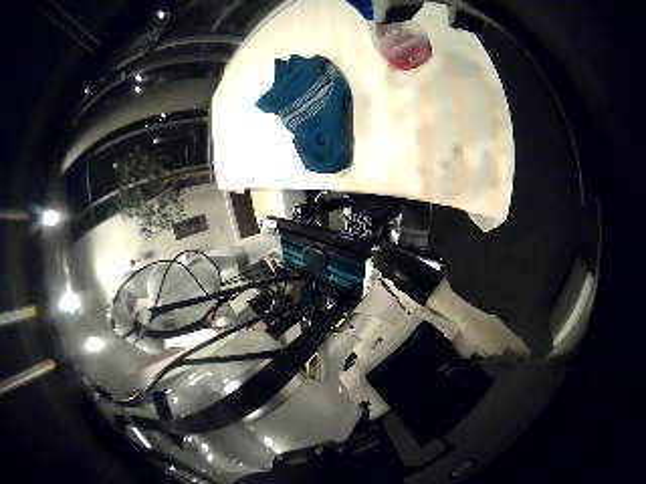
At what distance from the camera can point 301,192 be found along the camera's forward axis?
1308 millimetres

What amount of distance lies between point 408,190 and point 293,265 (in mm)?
415

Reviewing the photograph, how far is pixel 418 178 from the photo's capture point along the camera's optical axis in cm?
24.9

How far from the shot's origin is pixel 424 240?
541mm

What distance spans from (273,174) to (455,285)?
3.627ft

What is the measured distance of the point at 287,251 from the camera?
51.9cm

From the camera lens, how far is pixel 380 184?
30.6 cm

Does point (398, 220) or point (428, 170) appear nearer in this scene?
point (428, 170)

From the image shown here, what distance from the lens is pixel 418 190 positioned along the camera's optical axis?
25.7 centimetres

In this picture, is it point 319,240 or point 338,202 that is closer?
point 319,240

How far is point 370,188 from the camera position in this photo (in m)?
0.324

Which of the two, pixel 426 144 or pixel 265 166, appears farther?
pixel 265 166

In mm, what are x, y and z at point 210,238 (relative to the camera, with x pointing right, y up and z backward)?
(-2160, -19, -2590)

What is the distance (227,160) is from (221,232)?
2.376m

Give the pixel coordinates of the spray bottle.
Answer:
(402, 43)

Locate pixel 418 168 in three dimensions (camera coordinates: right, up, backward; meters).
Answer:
(0.180, 0.130, -0.243)

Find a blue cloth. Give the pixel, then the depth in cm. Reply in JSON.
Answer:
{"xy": [307, 111], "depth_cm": 31.1}

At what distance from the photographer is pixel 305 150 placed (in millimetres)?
344

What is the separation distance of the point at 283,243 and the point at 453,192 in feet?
1.587

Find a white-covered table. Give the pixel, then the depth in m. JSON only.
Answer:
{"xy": [445, 152], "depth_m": 0.200}
